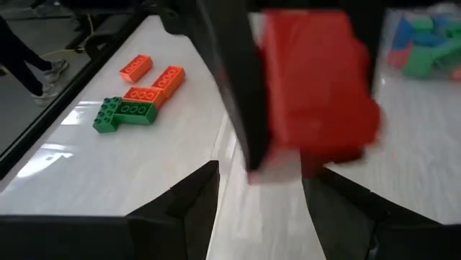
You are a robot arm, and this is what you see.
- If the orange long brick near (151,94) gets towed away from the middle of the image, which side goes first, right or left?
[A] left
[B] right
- A
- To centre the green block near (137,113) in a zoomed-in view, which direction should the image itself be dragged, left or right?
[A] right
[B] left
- A
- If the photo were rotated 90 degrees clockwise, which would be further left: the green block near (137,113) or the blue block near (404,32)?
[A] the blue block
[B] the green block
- B
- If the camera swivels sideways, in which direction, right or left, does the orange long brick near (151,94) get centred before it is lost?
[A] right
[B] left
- B
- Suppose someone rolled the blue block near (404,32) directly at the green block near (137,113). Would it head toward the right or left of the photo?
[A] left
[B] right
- A
